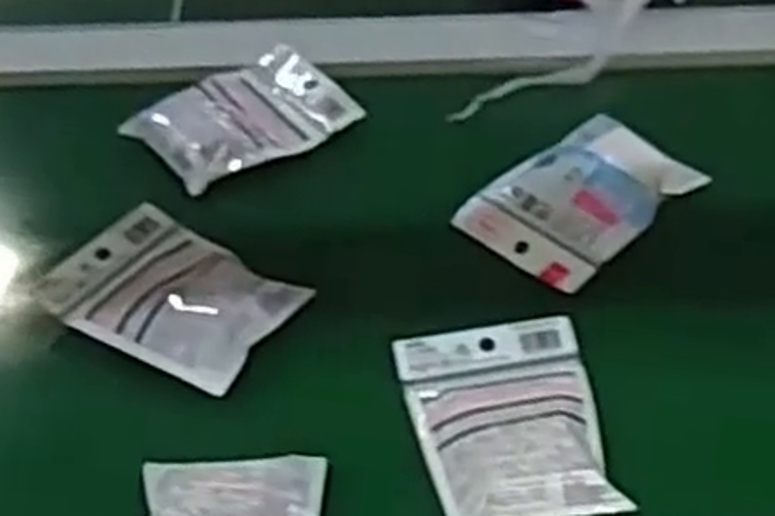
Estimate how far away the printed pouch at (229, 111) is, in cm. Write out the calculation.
Endpoints: (122, 131), (364, 114)
True size ≈ 16.1 cm
Size in the image = √((364 − 122)² + (131 − 114)²) = 243 px
Focal length ≈ 1200 px
Depth = focal length × true size ÷ size in the image = 1200 × 16.1 ÷ 243 = 79.5 cm
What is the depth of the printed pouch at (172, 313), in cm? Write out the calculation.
Endpoints: (54, 264), (245, 368)
True size ≈ 12.3 cm
Size in the image = √((245 − 54)² + (368 − 264)²) = 217 px
Depth = focal length × true size ÷ size in the image = 1200 × 12.3 ÷ 217 = 68.0 cm
